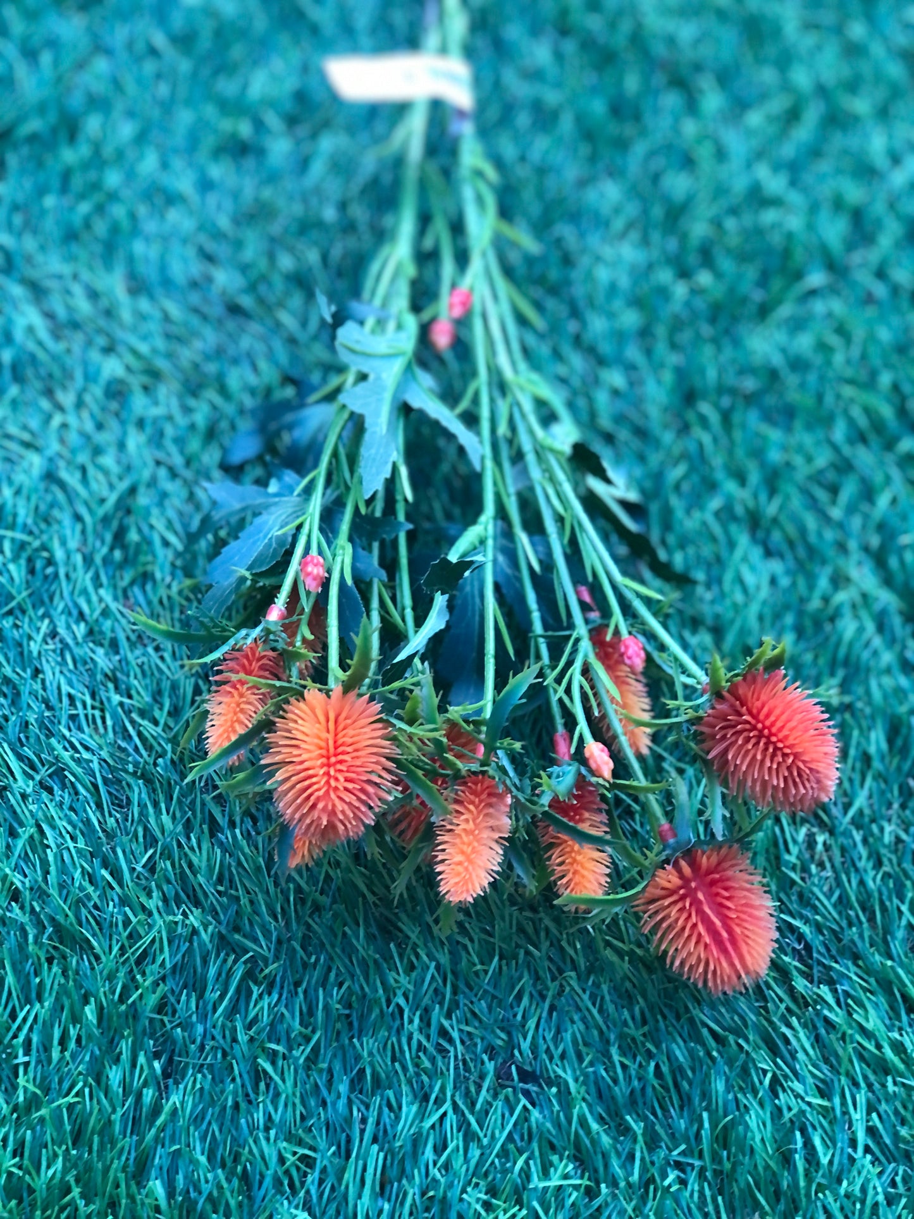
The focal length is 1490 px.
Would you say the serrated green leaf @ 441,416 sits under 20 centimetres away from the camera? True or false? false
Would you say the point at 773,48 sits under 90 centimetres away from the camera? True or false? true
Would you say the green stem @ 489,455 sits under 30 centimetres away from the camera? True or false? false
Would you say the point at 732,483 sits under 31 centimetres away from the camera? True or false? false
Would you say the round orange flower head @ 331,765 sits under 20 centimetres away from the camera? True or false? false
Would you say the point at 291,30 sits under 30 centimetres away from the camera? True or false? false
